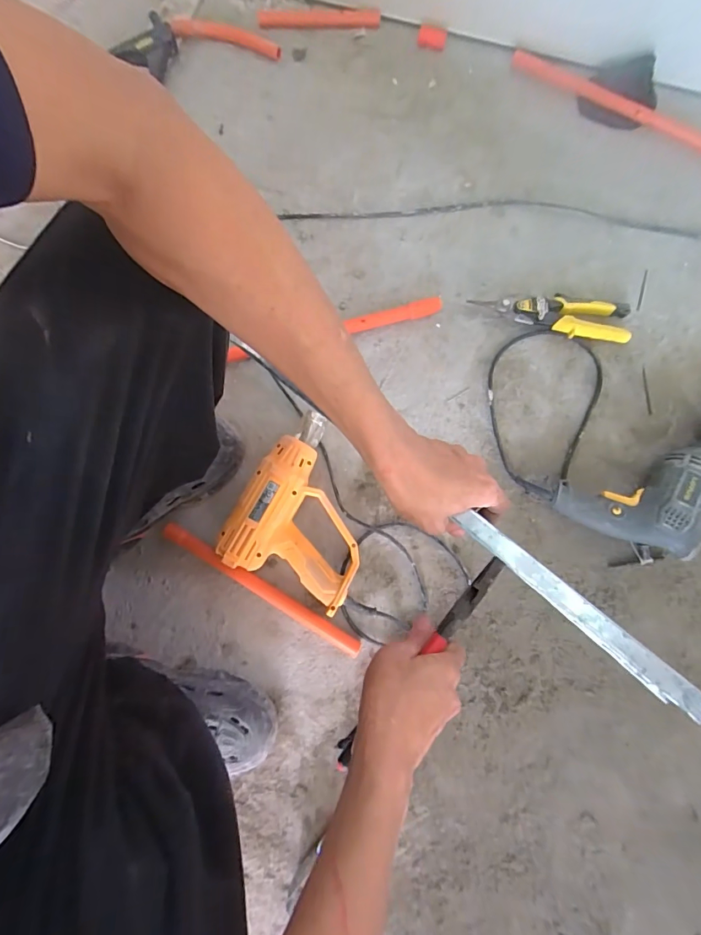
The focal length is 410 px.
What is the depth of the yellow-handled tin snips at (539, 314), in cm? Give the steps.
Endpoints: (473, 301), (619, 319)
Physical size ≈ 23.3 cm
Size in pixels = √((619 − 473)² + (319 − 301)²) = 147 px
Distance from the camera = focal length × physical size / size in pixels = 410 × 23.3 / 147 = 65.0 cm
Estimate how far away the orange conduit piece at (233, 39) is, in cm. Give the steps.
Endpoints: (169, 22), (281, 49)
Physical size ≈ 21.5 cm
Size in pixels = √((281 − 169)² + (49 − 22)²) = 115 px
Distance from the camera = focal length × physical size / size in pixels = 410 × 21.5 / 115 = 76.7 cm
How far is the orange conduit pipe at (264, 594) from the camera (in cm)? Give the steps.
Endpoints: (163, 527), (359, 650)
Physical size ≈ 32.4 cm
Size in pixels = √((359 − 163)² + (650 − 527)²) = 231 px
Distance from the camera = focal length × physical size / size in pixels = 410 × 32.4 / 231 = 57.5 cm
